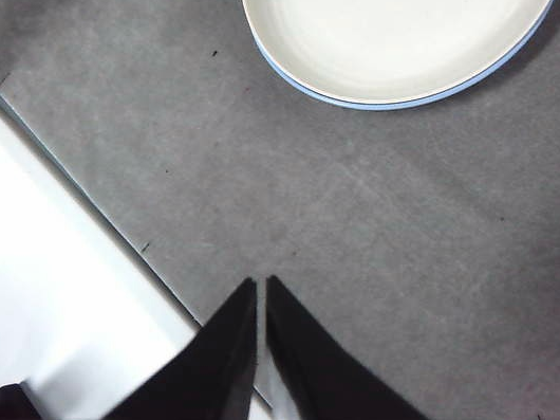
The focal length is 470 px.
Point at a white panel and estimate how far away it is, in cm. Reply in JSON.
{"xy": [30, 276], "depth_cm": 37.8}
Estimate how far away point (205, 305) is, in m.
0.33
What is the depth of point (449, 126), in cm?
30.1
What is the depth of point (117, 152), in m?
0.38
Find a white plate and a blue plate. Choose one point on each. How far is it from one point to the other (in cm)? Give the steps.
White plate: at (404, 5), depth ~ 32.1 cm
Blue plate: at (409, 103), depth ~ 29.4 cm
Offset in the image plane ~ 6.9 cm
Depth offset = 32.1 - 29.4 = 2.7 cm
Total distance = sqrt(offset in the image plane**2 + depth offset**2) = sqrt(6.9**2 + 2.7**2) = 7.4 cm
